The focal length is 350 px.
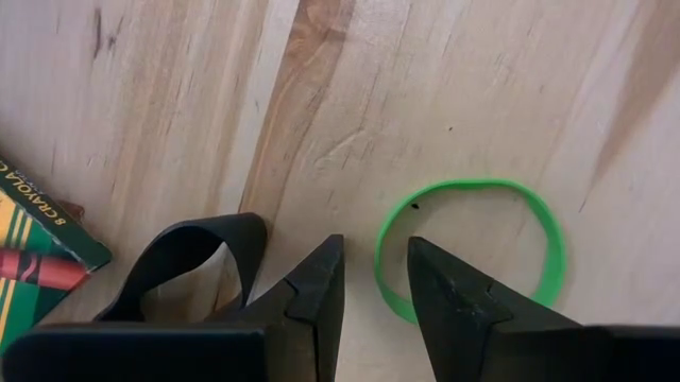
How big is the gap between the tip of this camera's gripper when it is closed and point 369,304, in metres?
0.018

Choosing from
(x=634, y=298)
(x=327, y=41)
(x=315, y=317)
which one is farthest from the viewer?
(x=634, y=298)

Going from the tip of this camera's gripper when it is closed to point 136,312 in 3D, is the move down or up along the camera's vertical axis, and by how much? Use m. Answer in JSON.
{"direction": "down", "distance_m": 0.018}

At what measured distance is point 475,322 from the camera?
6.0 centimetres

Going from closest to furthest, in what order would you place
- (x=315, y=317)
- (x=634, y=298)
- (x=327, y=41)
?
(x=315, y=317) < (x=327, y=41) < (x=634, y=298)

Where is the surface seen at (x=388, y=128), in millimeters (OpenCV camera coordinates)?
(14, -20, 104)

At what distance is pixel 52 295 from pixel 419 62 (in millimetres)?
125

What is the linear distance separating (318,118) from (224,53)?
32 mm

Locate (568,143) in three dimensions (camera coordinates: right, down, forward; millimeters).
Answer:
(72, -16, 109)

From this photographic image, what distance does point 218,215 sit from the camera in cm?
10.6

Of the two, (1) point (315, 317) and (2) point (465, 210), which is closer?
(1) point (315, 317)

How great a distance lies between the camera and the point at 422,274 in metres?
0.086

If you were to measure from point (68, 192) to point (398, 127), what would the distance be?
3.97 inches

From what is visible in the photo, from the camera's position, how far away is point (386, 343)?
0.117 metres

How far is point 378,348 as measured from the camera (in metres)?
0.118

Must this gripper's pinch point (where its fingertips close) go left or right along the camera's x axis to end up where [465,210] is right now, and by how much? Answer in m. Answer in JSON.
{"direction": "right", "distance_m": 0.030}

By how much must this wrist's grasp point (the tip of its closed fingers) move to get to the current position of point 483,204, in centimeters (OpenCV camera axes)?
(3.5, -1.6, 0.1)

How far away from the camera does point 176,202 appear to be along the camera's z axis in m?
0.104

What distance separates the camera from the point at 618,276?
11.8 centimetres

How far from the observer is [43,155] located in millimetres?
99

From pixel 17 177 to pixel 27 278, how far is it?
2.8 centimetres

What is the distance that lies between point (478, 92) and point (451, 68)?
0.037ft

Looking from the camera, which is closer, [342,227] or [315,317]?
[315,317]

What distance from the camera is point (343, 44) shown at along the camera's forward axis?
9.9 centimetres

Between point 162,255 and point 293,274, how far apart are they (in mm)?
45

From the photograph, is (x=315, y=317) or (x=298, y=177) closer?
(x=315, y=317)

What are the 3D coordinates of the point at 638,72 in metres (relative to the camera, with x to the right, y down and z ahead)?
(0.092, -0.038, 0.106)
